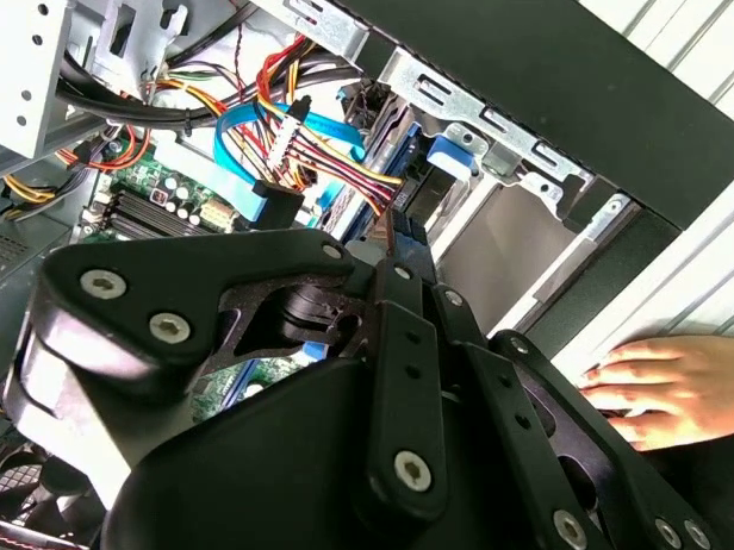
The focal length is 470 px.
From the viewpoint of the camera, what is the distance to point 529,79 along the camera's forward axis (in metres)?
0.144

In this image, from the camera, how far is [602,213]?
0.172m

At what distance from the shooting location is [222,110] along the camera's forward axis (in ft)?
0.819

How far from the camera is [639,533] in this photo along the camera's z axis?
0.080 meters

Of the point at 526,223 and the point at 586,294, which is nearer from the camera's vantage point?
the point at 586,294

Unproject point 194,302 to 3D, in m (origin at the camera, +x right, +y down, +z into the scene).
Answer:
(-0.028, 0.005, 0.077)

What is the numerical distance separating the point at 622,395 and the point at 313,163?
1.141ft

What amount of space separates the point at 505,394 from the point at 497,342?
3.3 centimetres

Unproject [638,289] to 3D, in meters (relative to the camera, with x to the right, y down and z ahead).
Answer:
(0.221, 0.012, 0.382)

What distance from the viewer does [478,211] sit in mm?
344

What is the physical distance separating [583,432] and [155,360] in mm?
86

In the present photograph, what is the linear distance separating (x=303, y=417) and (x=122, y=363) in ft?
0.090

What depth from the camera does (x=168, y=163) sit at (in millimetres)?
134

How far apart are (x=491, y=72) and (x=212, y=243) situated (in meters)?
0.102

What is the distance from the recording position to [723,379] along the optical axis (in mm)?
381

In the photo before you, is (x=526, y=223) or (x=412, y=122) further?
(x=526, y=223)

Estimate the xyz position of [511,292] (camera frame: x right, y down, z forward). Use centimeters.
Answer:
(7.5, 0.9, 24.4)

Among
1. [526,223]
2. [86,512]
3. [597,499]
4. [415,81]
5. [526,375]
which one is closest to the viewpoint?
[597,499]

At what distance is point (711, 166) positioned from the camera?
0.155 metres

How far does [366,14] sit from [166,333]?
11.3cm

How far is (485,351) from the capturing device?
0.336 ft

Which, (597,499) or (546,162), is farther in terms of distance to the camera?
(546,162)

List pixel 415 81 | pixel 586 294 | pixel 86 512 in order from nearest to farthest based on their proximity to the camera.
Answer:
1. pixel 415 81
2. pixel 586 294
3. pixel 86 512
